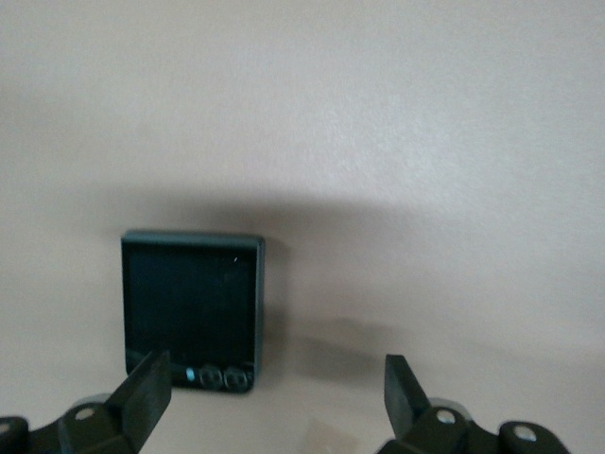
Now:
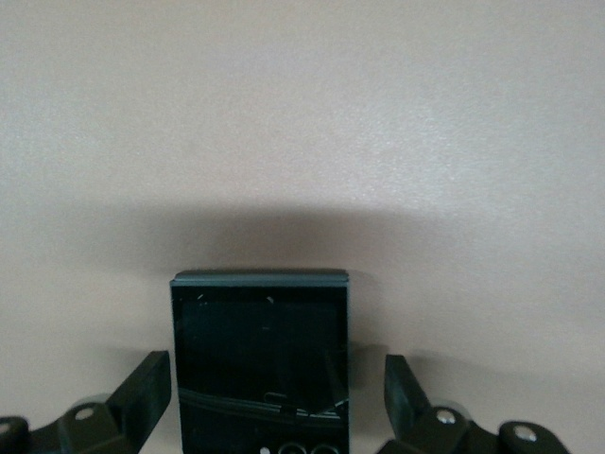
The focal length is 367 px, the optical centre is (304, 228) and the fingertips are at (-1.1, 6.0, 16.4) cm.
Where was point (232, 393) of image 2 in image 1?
[164, 326]
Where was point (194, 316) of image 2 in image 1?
[137, 264]
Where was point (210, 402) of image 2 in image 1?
[148, 335]
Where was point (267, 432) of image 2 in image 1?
[192, 356]
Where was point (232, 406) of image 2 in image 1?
[164, 335]
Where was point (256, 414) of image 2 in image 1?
[184, 344]
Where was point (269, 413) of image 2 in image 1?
[194, 343]
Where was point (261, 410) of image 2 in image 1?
[187, 341]
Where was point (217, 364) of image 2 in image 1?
[154, 303]
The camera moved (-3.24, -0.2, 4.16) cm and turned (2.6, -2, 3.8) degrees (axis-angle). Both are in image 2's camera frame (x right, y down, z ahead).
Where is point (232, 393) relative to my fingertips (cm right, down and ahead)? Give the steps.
Same point in image 1: (164, 326)
Lens distortion: small
Corrected for the turn = (164, 326) rotated by (-2.6, 2, -3.8) degrees = (184, 351)
Parallax in x = 184 - 232 = -48 px
Pixels from centre = 184 - 304 = -120 px
Depth = (focal length · move right - pixels from centre · move ahead) / parallax = (367 · (-3.24) - (-120) · 4.16) / (-48) = (-1189.08 - (-499.2)) / (-48) = -689.88 / (-48) = 14.4 cm
Right of the camera = (x - centre x) · depth / focal length = (232 - 304) · 14.4 / 367 = -2.8 cm
Down from the camera = (y - centre y) · depth / focal length = (393 - 228) · 14.4 / 367 = 6.5 cm
Offset = (right, down, depth) - fingertips = (-2.8, 6.5, 14.4) - (-1.1, 6.0, 16.4) = (-1.7, 0.5, -2.0) cm
If I closed now, would that point be between the fingertips? yes
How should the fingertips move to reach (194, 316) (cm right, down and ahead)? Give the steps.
Same point in image 1: (137, 264)
Lens distortion: small
Corrected for the turn = (137, 264) rotated by (-2.6, 2, -3.8) degrees = (155, 291)
Parallax in x = 155 - 194 = -39 px
Pixels from centre = 155 - 304 = -149 px
Depth = (focal length · move right - pixels from centre · move ahead) / parallax = (367 · (-3.24) - (-149) · 4.16) / (-39) = (-1189.08 - (-619.84)) / (-39) = -569.24 / (-39) = 14.6 cm
Right of the camera = (x - centre x) · depth / focal length = (194 - 304) · 14.6 / 367 = -4.4 cm
Down from the camera = (y - centre y) · depth / focal length = (316 - 228) · 14.6 / 367 = 3.5 cm
Offset = (right, down, depth) - fingertips = (-4.4, 3.5, 14.6) - (-1.1, 6.0, 16.4) = (-3.3, -2.5, -1.8) cm
If I closed now, would that point be between the fingertips? no
